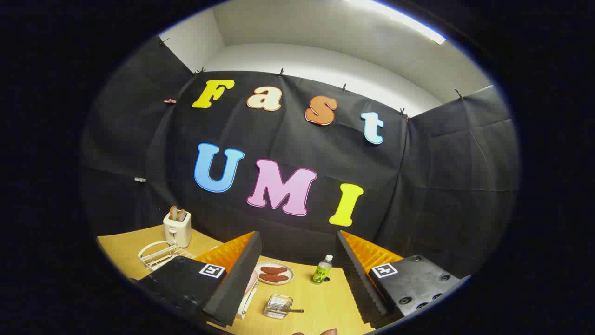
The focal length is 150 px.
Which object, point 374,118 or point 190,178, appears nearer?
point 190,178

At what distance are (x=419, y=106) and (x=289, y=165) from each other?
1521 millimetres

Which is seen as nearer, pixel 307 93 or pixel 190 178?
pixel 190 178

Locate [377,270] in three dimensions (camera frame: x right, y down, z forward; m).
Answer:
(0.041, 0.060, 0.058)

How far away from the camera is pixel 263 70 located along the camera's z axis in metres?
0.93

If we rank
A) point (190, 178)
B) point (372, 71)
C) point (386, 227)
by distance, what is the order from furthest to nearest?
point (372, 71) > point (386, 227) > point (190, 178)

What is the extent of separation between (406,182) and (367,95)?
0.84m

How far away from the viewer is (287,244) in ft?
2.67

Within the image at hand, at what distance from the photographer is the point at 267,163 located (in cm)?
83.9

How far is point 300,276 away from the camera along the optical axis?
576 mm

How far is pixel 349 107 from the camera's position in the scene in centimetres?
92.4

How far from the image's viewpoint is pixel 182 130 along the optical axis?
771 mm

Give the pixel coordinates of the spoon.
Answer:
(297,311)

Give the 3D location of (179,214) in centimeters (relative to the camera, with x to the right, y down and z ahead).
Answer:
(-61.6, 23.7, 56.0)

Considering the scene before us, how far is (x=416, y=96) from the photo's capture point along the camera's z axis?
1.09 m

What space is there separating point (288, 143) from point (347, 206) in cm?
55.4

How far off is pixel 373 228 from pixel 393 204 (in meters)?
0.23

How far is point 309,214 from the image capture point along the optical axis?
0.85 m
